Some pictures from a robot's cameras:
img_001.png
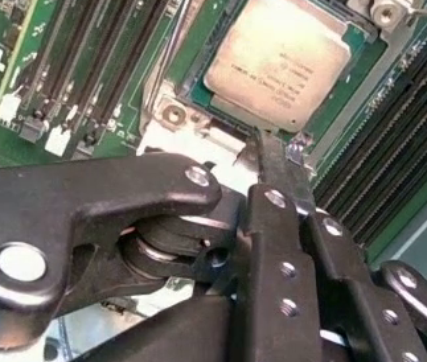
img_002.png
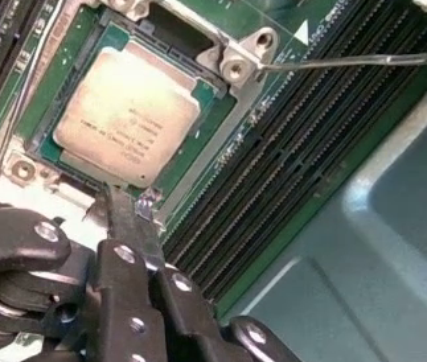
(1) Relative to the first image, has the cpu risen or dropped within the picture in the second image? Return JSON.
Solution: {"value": "dropped"}
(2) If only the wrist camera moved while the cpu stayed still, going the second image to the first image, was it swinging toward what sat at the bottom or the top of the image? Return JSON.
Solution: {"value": "the bottom"}
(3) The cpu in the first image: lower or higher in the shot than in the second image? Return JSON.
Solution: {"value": "higher"}
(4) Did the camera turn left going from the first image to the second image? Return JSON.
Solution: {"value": "no"}
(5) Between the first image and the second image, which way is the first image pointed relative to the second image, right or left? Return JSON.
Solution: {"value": "left"}
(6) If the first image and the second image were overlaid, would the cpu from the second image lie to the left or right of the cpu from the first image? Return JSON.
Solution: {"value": "left"}
